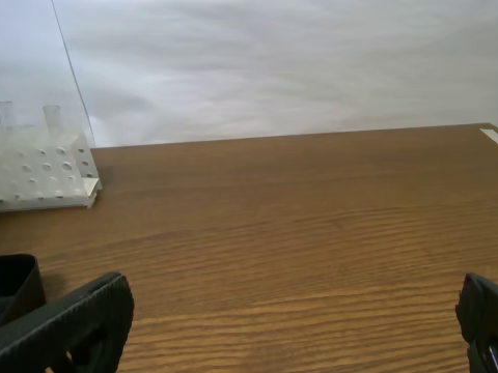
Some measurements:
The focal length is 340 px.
Suppose two copies of the rack located at (26, 171) slid sideways at the same speed in opposite directions. Which way, left or right, is the one that exits the photo last going?
Answer:
right
Would lifting the rack located at (26, 171) straight up in the picture leave it on the right side of the image?
Answer:
no
